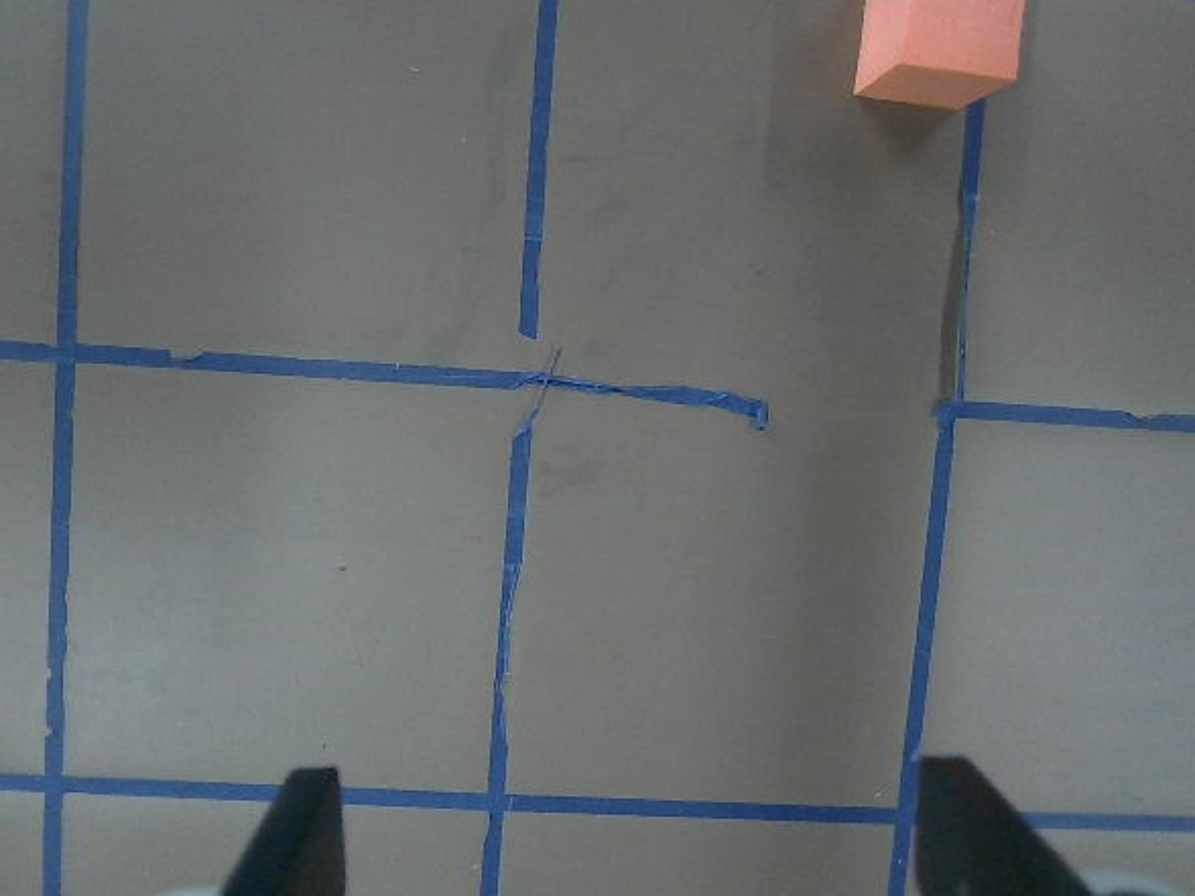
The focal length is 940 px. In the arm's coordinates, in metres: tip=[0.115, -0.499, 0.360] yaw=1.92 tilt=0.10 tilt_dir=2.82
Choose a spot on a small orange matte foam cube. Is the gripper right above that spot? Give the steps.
Small orange matte foam cube: at (944, 13)
Spot straight below the gripper: (540, 534)
Gap right in the image ≈ 0.198 m
Gap up in the image ≈ 0.255 m
Image right, in the arm's axes = (cos(yaw), sin(yaw)) = (cos(1.92), sin(1.92)) = (-0.342, 0.940)
Image up, in the arm's axes = (-sin(yaw), cos(yaw)) = (-0.940, -0.342)
Move = gap right × image right + gap up × image up = 0.198 × (-0.342, 0.940) + 0.255 × (-0.940, -0.342) = (-0.307, 0.099) m
Goal = tip + move = (0.115, -0.499) + (-0.307, 0.099) = (-0.192, -0.400) m
Distance to move = √((-0.307)² + 0.099²) = 0.323 m
Lined up (within 0.02 m)? 0.323 ≥ 0.02, so no
